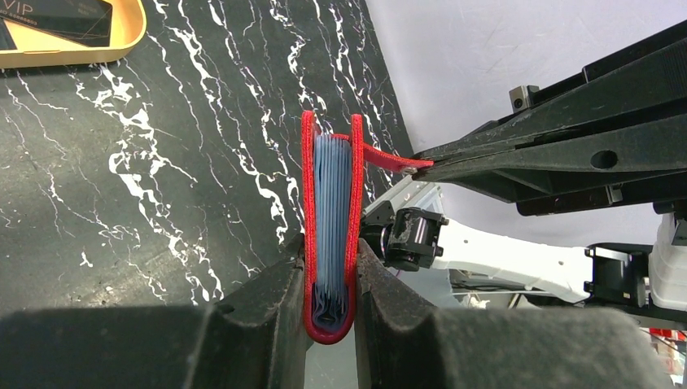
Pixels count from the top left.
(1) From the spot at pixel 211,284, how far is the spot at pixel 289,278? Give it in meters. Digits only.
Solution: 0.353
(2) Need the closer of the spot at pixel 557,210 and the spot at pixel 211,284 to the camera.
Solution: spot at pixel 557,210
(3) Does the spot at pixel 641,175 lie farther from the camera than the spot at pixel 36,39? (yes/no)
Solution: No
(4) Depth to the spot at pixel 623,217, please. Give it in meters. Digits only.
Solution: 0.608
